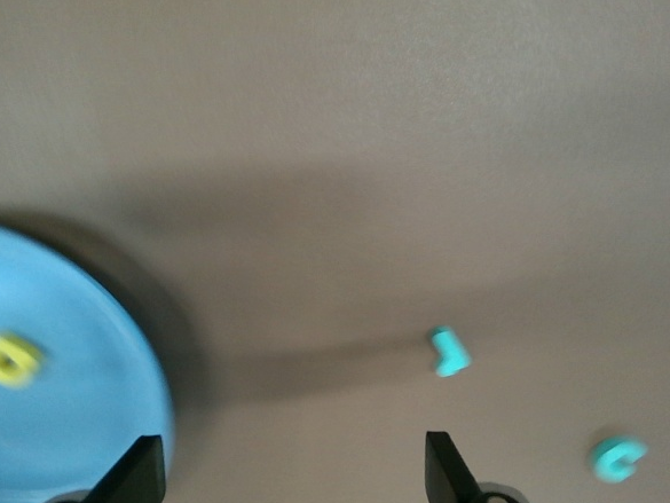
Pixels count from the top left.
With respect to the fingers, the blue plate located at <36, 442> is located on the left.
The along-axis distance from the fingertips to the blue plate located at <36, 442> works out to 88 millimeters.
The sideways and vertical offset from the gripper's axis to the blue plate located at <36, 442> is 158 millimeters to the left and 43 millimeters down.
